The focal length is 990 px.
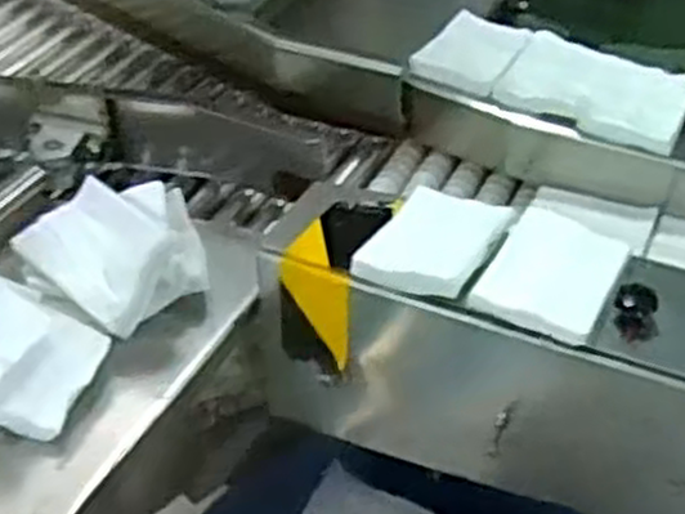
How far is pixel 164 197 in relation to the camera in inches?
24.63

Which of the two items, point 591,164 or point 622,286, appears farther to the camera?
point 591,164

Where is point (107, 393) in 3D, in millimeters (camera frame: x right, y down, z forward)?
(-138, 80, 594)

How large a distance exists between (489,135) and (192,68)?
282 millimetres

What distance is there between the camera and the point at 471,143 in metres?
0.778

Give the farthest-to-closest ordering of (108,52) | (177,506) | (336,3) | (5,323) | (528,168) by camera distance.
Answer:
(177,506)
(336,3)
(108,52)
(528,168)
(5,323)

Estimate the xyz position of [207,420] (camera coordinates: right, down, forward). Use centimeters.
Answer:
(-19.9, 24.3, 149.2)

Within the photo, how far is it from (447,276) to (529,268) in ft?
0.174

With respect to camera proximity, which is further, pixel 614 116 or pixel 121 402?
pixel 614 116

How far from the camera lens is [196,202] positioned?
2.442ft

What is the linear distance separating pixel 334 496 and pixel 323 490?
0.063 feet

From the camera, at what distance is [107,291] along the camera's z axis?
0.590 m

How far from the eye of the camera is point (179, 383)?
23.82 inches

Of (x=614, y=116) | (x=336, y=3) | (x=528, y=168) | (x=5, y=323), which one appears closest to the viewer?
(x=5, y=323)

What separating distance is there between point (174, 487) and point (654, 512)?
2.943 ft

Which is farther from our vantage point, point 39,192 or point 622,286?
point 39,192

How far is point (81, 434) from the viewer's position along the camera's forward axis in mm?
569

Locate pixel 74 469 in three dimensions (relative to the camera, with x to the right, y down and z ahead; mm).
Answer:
(-145, 115, 550)

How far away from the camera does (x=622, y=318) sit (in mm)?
554

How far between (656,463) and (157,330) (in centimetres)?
38.0

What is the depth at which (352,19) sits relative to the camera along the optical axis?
3.530ft

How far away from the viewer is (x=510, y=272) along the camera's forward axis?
0.576m

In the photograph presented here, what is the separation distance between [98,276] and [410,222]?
0.188m
